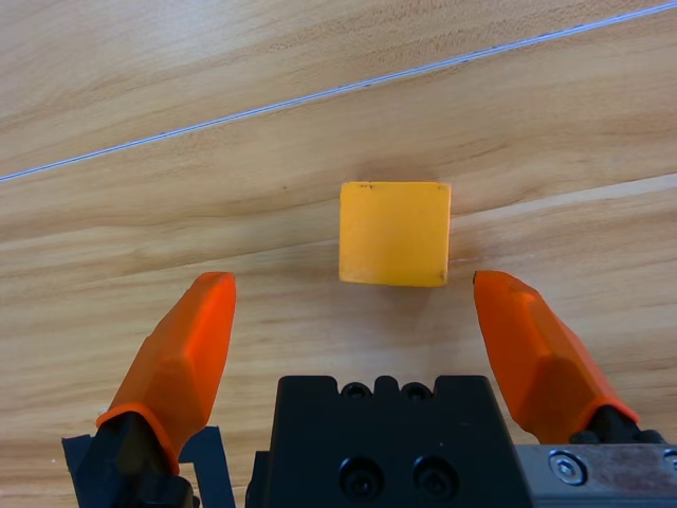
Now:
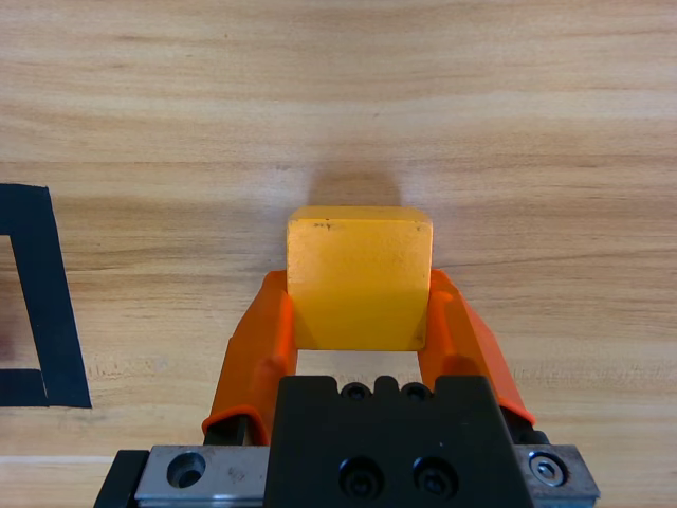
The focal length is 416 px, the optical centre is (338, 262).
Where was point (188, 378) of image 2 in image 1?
out of view
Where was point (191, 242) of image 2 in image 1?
hidden
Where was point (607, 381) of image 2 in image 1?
out of view
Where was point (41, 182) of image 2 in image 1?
[214, 423]
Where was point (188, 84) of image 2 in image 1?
[311, 346]
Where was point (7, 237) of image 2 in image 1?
[192, 464]
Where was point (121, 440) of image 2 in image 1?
out of view
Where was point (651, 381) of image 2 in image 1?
out of view
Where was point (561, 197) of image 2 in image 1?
[642, 396]
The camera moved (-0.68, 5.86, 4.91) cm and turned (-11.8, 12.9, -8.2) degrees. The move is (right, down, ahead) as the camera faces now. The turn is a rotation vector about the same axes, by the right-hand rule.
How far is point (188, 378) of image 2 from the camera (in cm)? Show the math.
Match in image 1: out of view, so can't triangulate
Estimated depth ≈ 18.7 cm
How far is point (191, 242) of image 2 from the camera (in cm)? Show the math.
Match in image 1: hidden, so can't triangulate
Estimated depth ≈ 16.8 cm
